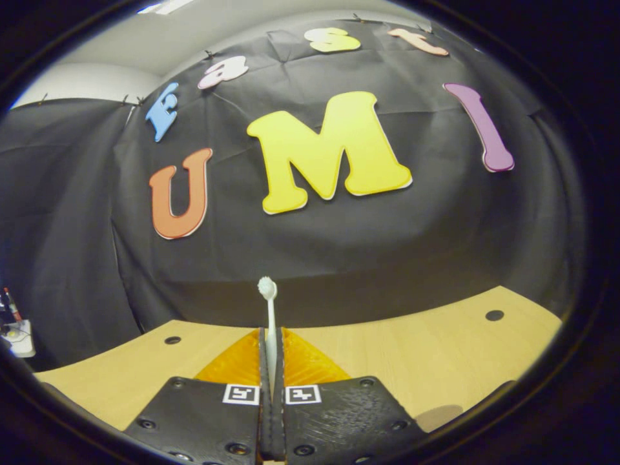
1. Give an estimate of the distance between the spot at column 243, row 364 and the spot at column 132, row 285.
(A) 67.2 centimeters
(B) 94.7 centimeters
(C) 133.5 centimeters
B
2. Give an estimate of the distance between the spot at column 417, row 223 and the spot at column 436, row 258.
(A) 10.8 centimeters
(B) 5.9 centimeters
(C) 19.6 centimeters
A
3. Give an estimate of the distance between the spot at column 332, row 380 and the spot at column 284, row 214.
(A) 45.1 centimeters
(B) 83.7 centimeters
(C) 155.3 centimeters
A
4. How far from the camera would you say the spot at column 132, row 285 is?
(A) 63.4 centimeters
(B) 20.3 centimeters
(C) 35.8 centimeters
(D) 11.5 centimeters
A
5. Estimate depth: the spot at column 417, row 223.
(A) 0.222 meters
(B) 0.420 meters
B
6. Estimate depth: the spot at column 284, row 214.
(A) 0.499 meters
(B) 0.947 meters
A
